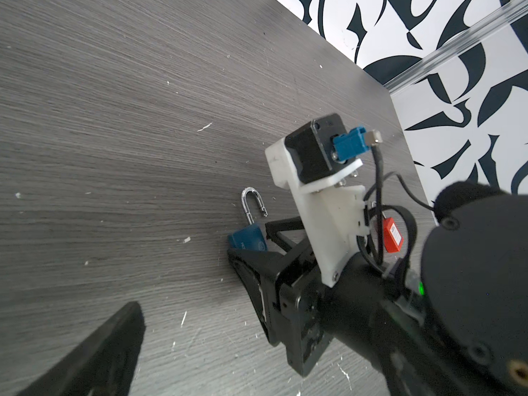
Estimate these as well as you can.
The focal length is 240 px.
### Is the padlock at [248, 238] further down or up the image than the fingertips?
In the image, the padlock at [248, 238] appears further up.

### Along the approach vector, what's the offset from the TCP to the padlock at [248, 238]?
4.8 in along the approach axis.

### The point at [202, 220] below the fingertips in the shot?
No.

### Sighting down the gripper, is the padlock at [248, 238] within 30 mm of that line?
No

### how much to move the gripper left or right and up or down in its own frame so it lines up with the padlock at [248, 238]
Move 0.2 in left and 2.4 in down.

